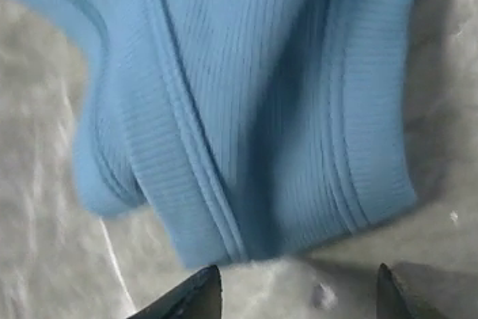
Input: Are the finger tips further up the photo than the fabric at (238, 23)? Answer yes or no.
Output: No
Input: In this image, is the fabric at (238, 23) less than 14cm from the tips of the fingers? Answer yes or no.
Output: Yes
